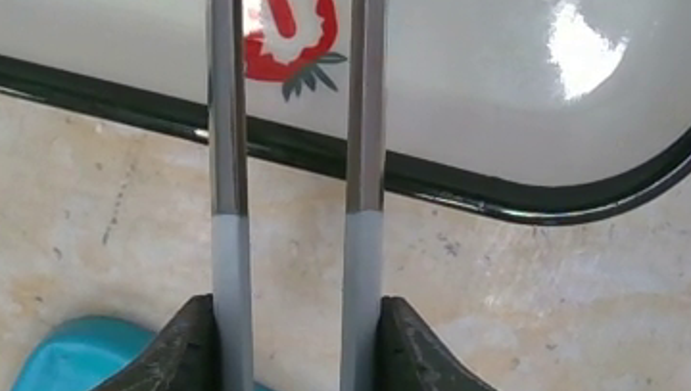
- What distance separates point (643, 190) from the camera? Tell me briefly.
- Depth: 19 centimeters.
- Please report the distance between the lens and point (501, 357). Tell me briefly.
- The depth is 22 centimeters.
- Check whether the distance from the camera to point (166, 196) is below 13 centimeters. (Y/N)
- N.
- what depth is point (16, 23) at
Tell me briefly.
- Looks like 20 centimeters.
- Estimate the camera's range to point (334, 240). Tell me briefly.
- Roughly 22 centimeters from the viewpoint.
